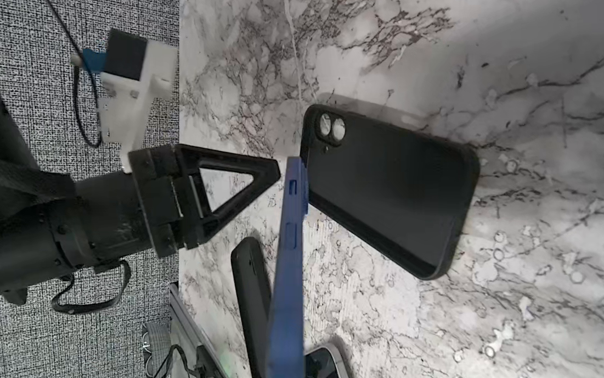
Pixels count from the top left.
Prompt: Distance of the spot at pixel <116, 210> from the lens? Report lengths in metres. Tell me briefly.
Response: 0.246 metres, roughly.

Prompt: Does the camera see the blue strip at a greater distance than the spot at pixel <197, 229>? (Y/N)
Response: N

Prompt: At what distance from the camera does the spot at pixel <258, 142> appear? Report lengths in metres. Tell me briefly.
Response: It's 0.403 metres away.

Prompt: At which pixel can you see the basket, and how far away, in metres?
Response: No basket in view, so I can't say.

